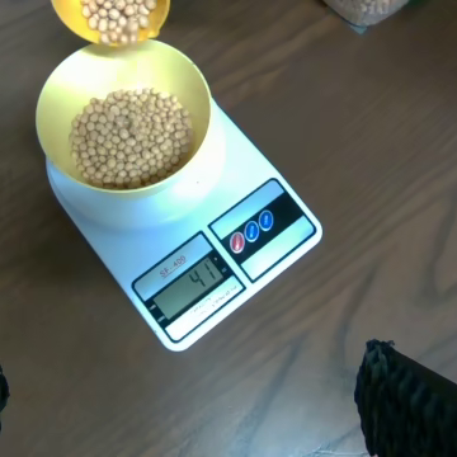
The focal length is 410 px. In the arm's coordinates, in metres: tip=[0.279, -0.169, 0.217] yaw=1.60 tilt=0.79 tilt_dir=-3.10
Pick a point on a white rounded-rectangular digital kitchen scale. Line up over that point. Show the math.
White rounded-rectangular digital kitchen scale: pixel (260, 159)
Where the gripper would land: (181, 372)
Error right in the image ≈ 0.064 m
Error up in the image ≈ 0.163 m
Image right, in the arm's axes = (cos(yaw), sin(yaw)) = (cos(1.60), sin(1.60)) = (-0.029, 1.000)
Image up, in the arm's axes = (-sin(yaw), cos(yaw)) = (-1.000, -0.029)
Move = error right · image right + error up · image up = 0.064 · (-0.029, 1.000) + 0.163 · (-1.000, -0.029) = (-0.165, 0.059) m
New position = tip + move = (0.279, -0.169) + (-0.165, 0.059) = (0.114, -0.110) m
Distance to move = √((-0.165)² + 0.059²) = 0.175 m
Lined up already (within 0.02 m)? 0.175 ≥ 0.02, so no
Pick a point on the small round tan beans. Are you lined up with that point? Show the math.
Small round tan beans: pixel (132, 133)
Where the gripper would land: (181, 372)
Error right in the image ≈ -0.037 m
Error up in the image ≈ 0.168 m
Image right, in the arm's axes = (cos(yaw), sin(yaw)) = (cos(1.60), sin(1.60)) = (-0.029, 1.000)
Image up, in the arm's axes = (-sin(yaw), cos(yaw)) = (-1.000, -0.029)
Move = error right · image right + error up · image up = -0.037 · (-0.029, 1.000) + 0.168 · (-1.000, -0.029) = (-0.167, -0.042) m
New position = tip + move = (0.279, -0.169) + (-0.167, -0.042) = (0.112, -0.211) m
Distance to move = √((-0.167)² + (-0.042)²) = 0.172 m
Lined up (within 0.02 m)? 0.172 ≥ 0.02, so no
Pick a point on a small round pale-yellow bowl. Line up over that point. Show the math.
Small round pale-yellow bowl: pixel (57, 102)
Where the gripper would land: (181, 372)
Error right in the image ≈ -0.089 m
Error up in the image ≈ 0.182 m
Image right, in the arm's axes = (cos(yaw), sin(yaw)) = (cos(1.60), sin(1.60)) = (-0.029, 1.000)
Image up, in the arm's axes = (-sin(yaw), cos(yaw)) = (-1.000, -0.029)
Move = error right · image right + error up · image up = -0.089 · (-0.029, 1.000) + 0.182 · (-1.000, -0.029) = (-0.179, -0.094) m
New position = tip + move = (0.279, -0.169) + (-0.179, -0.094) = (0.100, -0.263) m
Distance to move = √((-0.179)² + (-0.094)²) = 0.202 m
Lined up already (within 0.02 m)? 0.202 ≥ 0.02, so no
